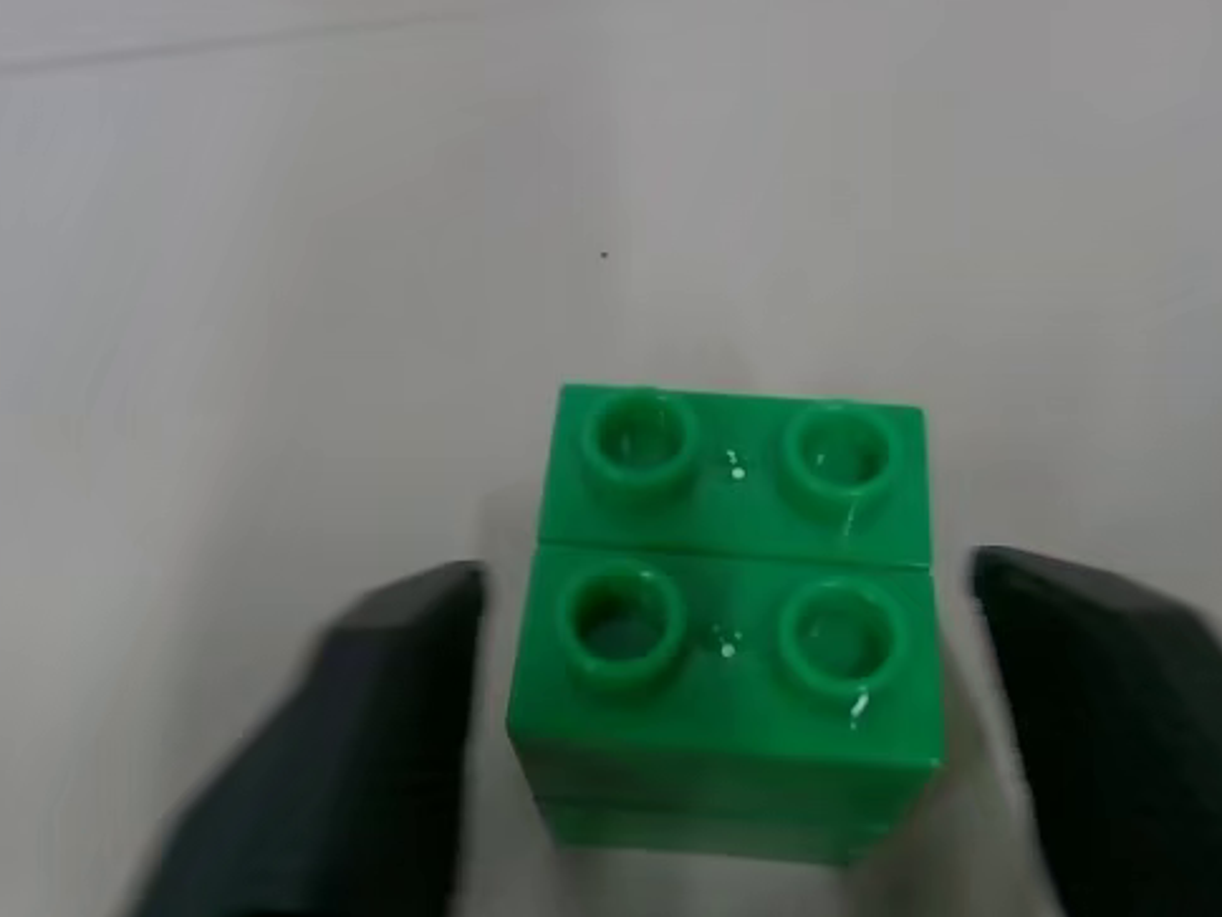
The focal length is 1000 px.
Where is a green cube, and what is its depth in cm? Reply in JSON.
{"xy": [728, 675], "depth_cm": 8.1}
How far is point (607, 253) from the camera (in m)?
0.147
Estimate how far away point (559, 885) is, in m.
0.104
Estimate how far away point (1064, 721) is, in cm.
8.8
